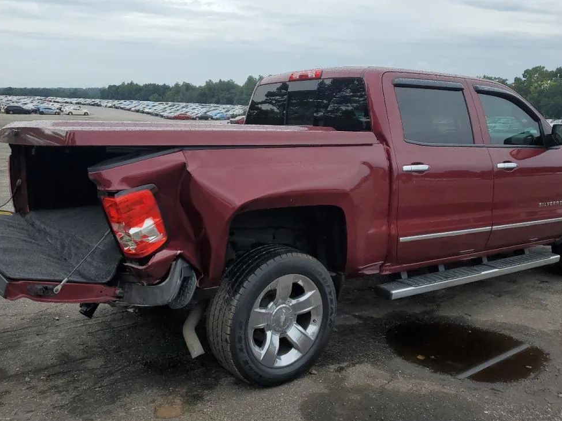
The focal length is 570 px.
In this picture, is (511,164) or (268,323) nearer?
(268,323)

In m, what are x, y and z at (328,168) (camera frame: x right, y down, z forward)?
(0.30, -0.27, 3.63)

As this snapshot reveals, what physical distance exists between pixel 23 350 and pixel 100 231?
1057mm

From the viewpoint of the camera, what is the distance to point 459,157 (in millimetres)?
4368

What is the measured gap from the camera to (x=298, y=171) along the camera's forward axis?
3487 millimetres

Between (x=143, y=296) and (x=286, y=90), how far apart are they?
8.15 ft

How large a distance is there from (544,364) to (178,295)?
252 cm

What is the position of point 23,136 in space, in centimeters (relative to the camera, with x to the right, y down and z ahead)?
(-152, -44, 339)

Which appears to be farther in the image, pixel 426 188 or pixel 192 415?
pixel 426 188

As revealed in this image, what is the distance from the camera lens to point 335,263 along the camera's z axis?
4.00 metres

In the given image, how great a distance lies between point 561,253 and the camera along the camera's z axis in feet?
19.0

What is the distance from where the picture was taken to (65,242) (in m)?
3.78

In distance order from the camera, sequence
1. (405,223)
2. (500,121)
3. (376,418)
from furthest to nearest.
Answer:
(500,121) > (405,223) > (376,418)

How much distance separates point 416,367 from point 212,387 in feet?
4.41

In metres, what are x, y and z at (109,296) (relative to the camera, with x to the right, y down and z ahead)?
(-0.93, 0.47, 3.13)

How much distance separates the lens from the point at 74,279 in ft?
9.87

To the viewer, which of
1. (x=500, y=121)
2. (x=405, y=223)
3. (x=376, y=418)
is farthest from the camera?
(x=500, y=121)

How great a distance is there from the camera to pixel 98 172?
114 inches

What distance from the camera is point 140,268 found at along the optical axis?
120 inches

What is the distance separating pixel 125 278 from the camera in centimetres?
320

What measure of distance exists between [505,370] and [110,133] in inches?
114

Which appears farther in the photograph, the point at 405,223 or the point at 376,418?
the point at 405,223

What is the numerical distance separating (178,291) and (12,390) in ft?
3.98
